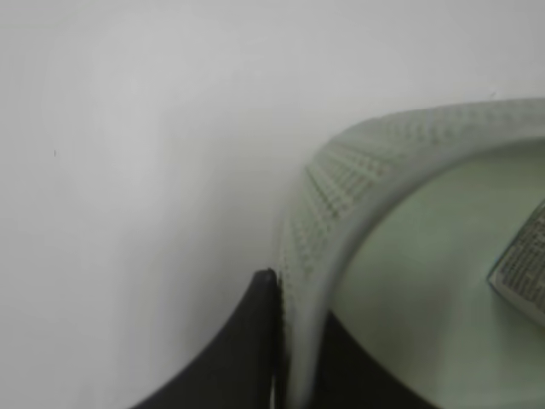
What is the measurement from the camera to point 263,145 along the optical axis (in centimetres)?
25.6

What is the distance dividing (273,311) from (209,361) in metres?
0.027

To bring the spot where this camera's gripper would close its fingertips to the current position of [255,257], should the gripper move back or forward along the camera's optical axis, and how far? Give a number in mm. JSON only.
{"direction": "forward", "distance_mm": 140}

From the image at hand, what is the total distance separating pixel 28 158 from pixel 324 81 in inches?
6.90

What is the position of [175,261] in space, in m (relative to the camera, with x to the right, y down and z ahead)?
(-0.058, 0.042, 0.251)

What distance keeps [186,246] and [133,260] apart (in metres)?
0.031

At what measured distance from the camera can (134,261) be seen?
0.246m

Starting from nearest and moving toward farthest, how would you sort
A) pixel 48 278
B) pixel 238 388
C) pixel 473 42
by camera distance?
pixel 238 388, pixel 48 278, pixel 473 42

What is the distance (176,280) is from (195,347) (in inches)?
1.68

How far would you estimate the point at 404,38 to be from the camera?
10.48 inches

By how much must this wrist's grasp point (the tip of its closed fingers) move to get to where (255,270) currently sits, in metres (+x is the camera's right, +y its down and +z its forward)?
(-0.013, 0.018, 0.140)

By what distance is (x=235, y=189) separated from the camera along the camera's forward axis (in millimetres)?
255

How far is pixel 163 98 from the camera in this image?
242mm

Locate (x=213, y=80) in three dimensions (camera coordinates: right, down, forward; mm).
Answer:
(-35, -65, 247)

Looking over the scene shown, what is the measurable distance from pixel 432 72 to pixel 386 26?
0.139ft

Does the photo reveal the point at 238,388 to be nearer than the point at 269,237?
Yes

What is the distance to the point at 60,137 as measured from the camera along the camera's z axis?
0.761 feet

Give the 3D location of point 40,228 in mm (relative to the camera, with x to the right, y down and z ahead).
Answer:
(-129, 21, 234)

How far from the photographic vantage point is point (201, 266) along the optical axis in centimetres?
25.4

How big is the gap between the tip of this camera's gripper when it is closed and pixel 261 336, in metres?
0.035

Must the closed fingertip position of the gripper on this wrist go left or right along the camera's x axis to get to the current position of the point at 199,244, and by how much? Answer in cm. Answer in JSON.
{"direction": "left", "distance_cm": 4.6}

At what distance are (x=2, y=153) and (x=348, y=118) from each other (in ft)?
0.652

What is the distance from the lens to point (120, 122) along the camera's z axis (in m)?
0.238

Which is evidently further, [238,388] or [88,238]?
[88,238]

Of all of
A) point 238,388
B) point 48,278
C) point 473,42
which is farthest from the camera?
point 473,42

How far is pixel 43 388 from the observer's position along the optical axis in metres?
0.241
